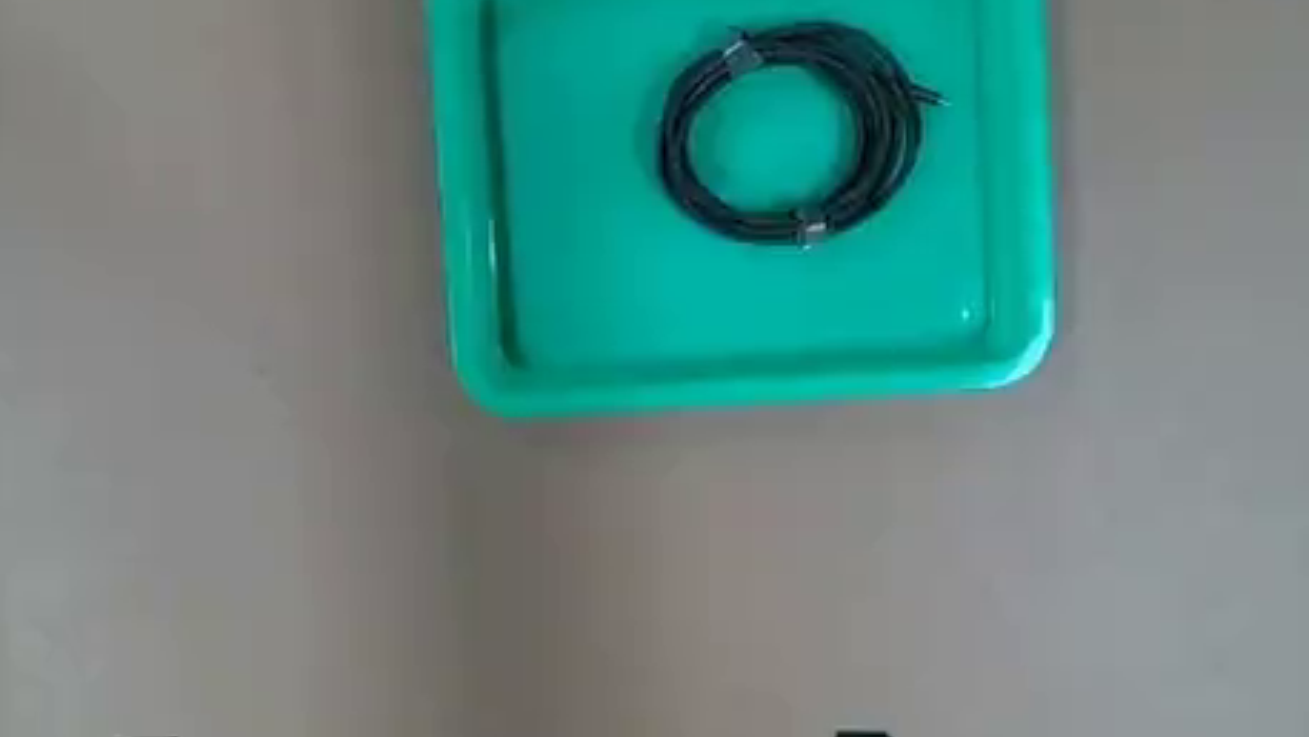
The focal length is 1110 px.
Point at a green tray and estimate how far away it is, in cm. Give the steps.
Position in the image: (524, 335)
Edges: (438, 180), (1051, 139)
Size in pixels = √((1051 − 438)² + (180 − 139)²) = 614 px
Physical size ≈ 33.9 cm
Depth = focal length × physical size ÷ size in pixels = 1110 × 33.9 ÷ 614 = 61.3 cm
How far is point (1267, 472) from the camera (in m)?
0.633
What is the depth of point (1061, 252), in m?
0.628
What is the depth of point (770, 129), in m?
0.630
